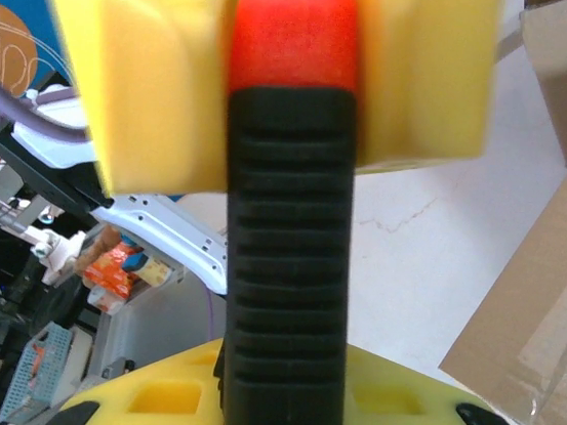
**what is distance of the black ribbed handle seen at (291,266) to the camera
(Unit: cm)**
4.9 cm

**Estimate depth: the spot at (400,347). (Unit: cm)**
49.6 cm

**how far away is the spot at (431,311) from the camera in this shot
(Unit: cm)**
49.9 cm

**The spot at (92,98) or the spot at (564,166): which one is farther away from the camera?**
the spot at (564,166)

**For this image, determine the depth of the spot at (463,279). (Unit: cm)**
49.8 cm

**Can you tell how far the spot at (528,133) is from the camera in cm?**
57.0 cm

